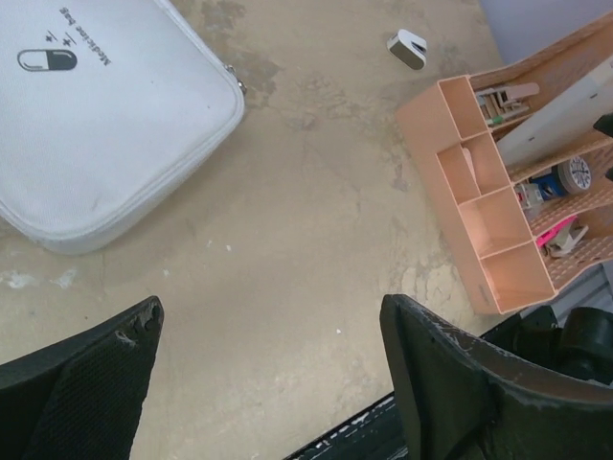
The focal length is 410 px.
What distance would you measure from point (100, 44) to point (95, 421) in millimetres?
331

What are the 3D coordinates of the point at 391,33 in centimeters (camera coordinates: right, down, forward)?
(13.3, -30.9, 64.7)

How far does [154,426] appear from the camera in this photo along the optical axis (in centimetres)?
37.9

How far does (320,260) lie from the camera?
0.501 m

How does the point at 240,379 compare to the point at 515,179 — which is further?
the point at 515,179

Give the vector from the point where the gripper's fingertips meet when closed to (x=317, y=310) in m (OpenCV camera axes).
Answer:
(0.022, 0.068, 0.337)

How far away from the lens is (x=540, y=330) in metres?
0.590

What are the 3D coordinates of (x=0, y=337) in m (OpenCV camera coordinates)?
(-0.257, 0.091, 0.338)

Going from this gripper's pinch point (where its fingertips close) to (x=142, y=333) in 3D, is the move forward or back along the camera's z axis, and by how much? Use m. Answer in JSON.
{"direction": "back", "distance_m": 0.022}

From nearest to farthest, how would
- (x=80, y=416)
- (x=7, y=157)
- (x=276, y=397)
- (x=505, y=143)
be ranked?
1. (x=80, y=416)
2. (x=7, y=157)
3. (x=276, y=397)
4. (x=505, y=143)

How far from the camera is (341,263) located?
20.28 inches

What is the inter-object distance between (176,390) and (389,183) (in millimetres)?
376

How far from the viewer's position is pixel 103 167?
1.039 feet

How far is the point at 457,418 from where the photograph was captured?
9.4cm

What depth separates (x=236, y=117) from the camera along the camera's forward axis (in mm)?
382

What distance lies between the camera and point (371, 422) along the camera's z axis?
0.486 metres

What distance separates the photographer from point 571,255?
68.6 cm

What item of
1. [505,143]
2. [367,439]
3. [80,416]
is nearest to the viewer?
[80,416]

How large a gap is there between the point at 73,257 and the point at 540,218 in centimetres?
65.3

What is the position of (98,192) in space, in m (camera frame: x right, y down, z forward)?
(-0.159, -0.029, 0.311)

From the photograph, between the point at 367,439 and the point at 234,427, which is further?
the point at 367,439

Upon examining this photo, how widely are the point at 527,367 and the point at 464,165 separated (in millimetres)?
524

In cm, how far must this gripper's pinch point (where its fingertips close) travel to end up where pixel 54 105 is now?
27.2

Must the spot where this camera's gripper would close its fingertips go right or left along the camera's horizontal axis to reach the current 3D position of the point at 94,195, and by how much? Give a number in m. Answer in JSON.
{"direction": "left", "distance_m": 0.152}

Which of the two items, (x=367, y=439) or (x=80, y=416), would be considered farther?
(x=367, y=439)

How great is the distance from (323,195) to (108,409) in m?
0.433

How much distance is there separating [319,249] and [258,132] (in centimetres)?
15.9
